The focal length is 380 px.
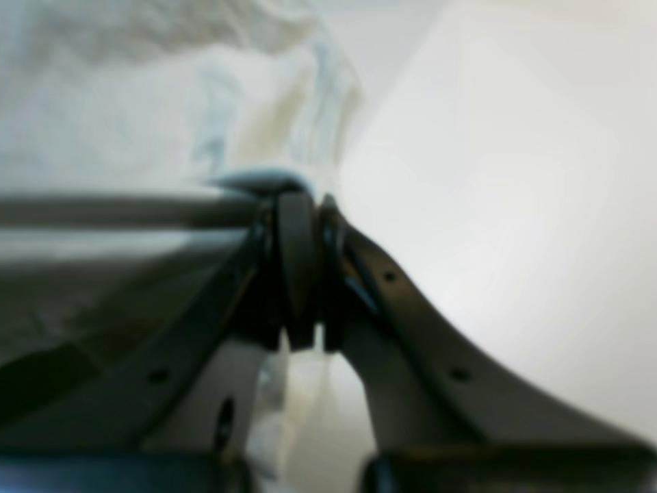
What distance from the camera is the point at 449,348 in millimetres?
64

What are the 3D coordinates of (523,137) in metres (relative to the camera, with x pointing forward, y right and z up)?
(0.347, 0.176, 0.098)

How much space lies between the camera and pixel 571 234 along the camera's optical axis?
0.32 metres

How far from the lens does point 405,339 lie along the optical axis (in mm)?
66

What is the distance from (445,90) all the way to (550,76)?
12.7cm

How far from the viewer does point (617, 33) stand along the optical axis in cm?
44.2

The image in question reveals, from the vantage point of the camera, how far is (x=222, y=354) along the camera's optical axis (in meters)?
0.07

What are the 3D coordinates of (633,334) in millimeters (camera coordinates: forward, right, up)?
(297, 235, -68)

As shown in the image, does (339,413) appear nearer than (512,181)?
Yes

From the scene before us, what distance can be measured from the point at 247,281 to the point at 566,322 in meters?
0.29

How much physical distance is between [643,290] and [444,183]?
7.32 inches

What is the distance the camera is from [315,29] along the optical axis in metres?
0.34

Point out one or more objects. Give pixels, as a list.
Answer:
- bunched t-shirt (79, 137)

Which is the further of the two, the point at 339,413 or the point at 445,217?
the point at 445,217

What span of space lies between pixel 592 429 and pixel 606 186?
0.38 m

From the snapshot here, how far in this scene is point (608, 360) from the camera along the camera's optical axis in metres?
0.28

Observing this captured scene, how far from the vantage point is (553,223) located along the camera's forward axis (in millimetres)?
319
